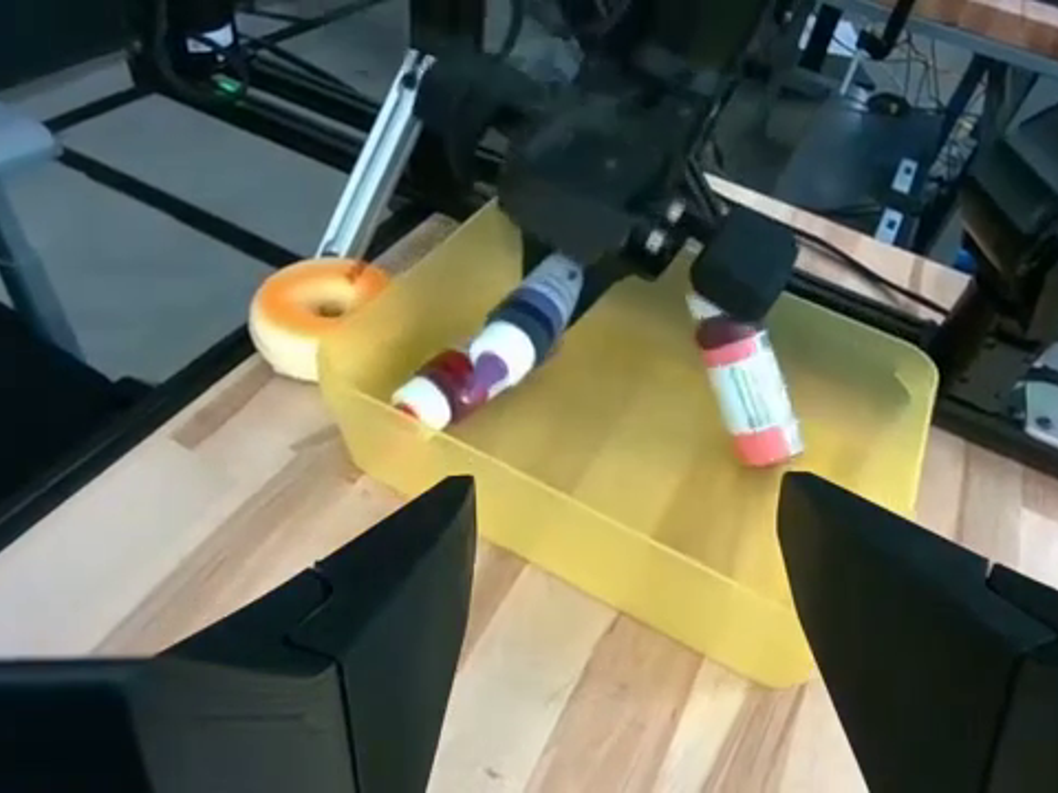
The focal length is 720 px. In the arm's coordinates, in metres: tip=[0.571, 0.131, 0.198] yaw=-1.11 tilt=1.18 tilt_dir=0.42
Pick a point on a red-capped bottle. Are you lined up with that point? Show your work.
Red-capped bottle: at (437, 384)
Where the gripper would land if lowered straight down: below the picture
Gap right in the picture: about -0.062 m
Gap up in the picture: about 0.183 m
Picture right, in the arm's axes = (cos(yaw), sin(yaw)) = (cos(-1.11), sin(-1.11)) = (0.445, -0.896)
Picture up, in the arm's axes = (-sin(yaw), cos(yaw)) = (0.896, 0.445)
Move = gap right * picture right + gap up * picture up = -0.062 * (0.445, -0.896) + 0.183 * (0.896, 0.445) = (0.136, 0.137) m
Target = tip + move = (0.571, 0.131) + (0.136, 0.137) = (0.707, 0.268) m
Length of the move = sqrt(0.136^2 + 0.137^2) = 0.193 m
Lined up (within 0.02 m)? 0.193 >= 0.02, so no
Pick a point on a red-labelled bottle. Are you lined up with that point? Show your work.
Red-labelled bottle: at (746, 384)
Where the gripper would land if lowered straight down: below the picture
Gap right in the picture: about 0.086 m
Gap up in the picture: about 0.192 m
Picture right, in the arm's axes = (cos(yaw), sin(yaw)) = (cos(-1.11), sin(-1.11)) = (0.445, -0.896)
Picture up, in the arm's axes = (-sin(yaw), cos(yaw)) = (0.896, 0.445)
Move = gap right * picture right + gap up * picture up = 0.086 * (0.445, -0.896) + 0.192 * (0.896, 0.445) = (0.210, 0.008) m
Target = tip + move = (0.571, 0.131) + (0.210, 0.008) = (0.781, 0.139) m
Length of the move = sqrt(0.210^2 + 0.008^2) = 0.210 m
Lined up (within 0.02 m)? 0.210 >= 0.02, so no
